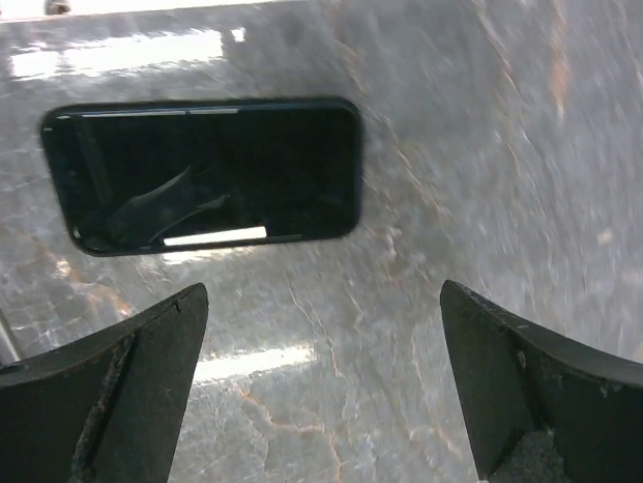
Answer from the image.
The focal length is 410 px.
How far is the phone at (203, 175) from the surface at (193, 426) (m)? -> 0.182
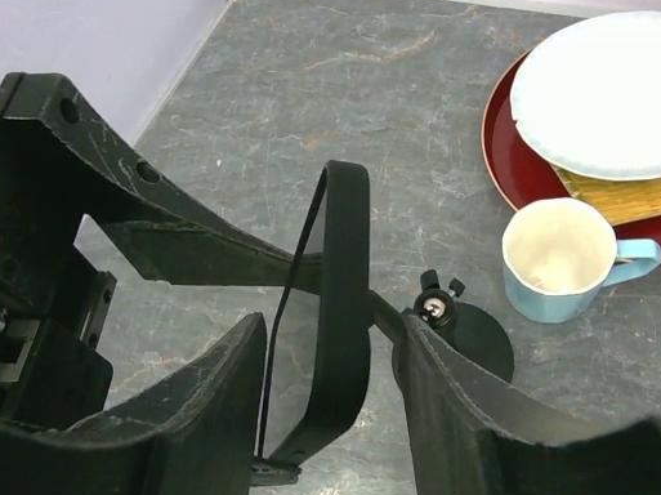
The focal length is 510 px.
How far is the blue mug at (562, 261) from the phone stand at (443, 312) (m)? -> 0.122
